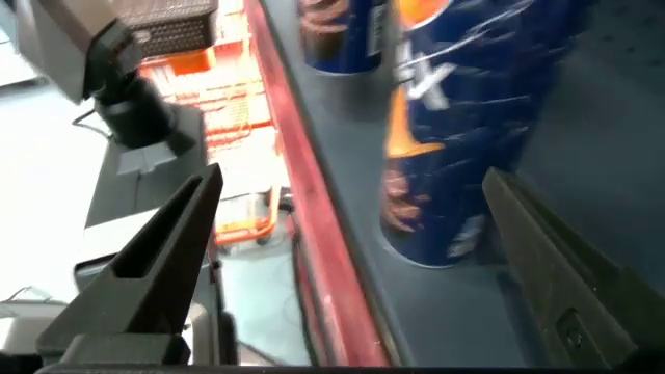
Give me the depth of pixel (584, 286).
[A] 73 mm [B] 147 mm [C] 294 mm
A
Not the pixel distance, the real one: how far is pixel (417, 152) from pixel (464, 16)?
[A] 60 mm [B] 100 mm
A
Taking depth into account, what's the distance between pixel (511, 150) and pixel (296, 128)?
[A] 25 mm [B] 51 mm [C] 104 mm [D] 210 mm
D
